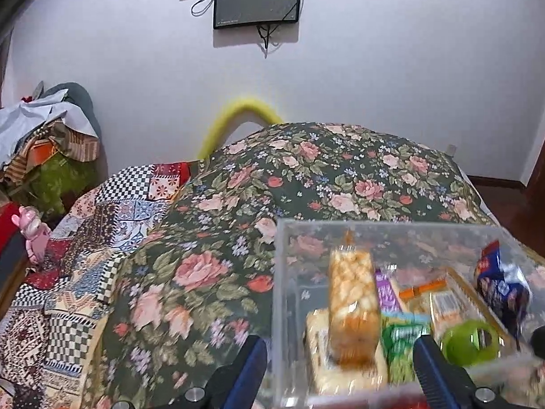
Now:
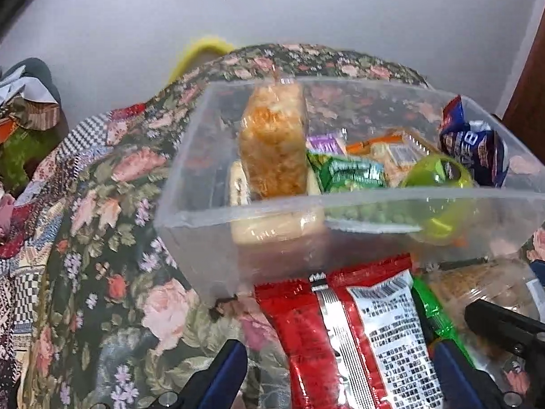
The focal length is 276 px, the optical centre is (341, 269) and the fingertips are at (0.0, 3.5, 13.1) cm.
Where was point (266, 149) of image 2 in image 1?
[352, 340]
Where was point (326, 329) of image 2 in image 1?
out of view
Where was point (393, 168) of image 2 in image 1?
[437, 318]
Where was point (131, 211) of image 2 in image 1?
[204, 328]
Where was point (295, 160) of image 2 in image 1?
[371, 344]
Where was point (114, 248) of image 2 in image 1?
[190, 363]
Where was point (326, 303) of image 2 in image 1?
out of view
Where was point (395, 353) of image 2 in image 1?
out of view
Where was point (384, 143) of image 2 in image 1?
[431, 292]
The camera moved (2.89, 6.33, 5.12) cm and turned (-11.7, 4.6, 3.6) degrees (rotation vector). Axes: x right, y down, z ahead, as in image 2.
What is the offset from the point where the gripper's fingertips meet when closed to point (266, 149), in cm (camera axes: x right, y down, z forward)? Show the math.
In image 1: (352, 340)
Lens distortion: too large to triangulate
Depth by eye ≈ 11.7 cm
Right of the camera ≈ -3.5 cm
Down from the camera ≈ -5.6 cm
Offset = (right, down, depth) − fingertips = (-3.5, -5.6, 11.7) − (0.0, 3.5, 13.1) = (-3.5, -9.1, -1.4) cm
Would closing now pinch that exact spot? no
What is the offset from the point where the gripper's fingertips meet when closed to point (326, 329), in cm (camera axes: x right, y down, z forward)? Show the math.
In image 1: out of view, so can't triangulate
Depth by eye ≈ 12.1 cm
Right of the camera = (x − centre x) × depth / focal length = (326 − 341) × 12.1 / 276 = -0.7 cm
Down from the camera = (y − centre y) × depth / focal length = (329 − 269) × 12.1 / 276 = 2.6 cm
Offset = (right, down, depth) − fingertips = (-0.7, 2.6, 12.1) − (0.0, 3.5, 13.1) = (-0.7, -0.9, -1.0) cm
Would closing now pinch that exact spot? maybe
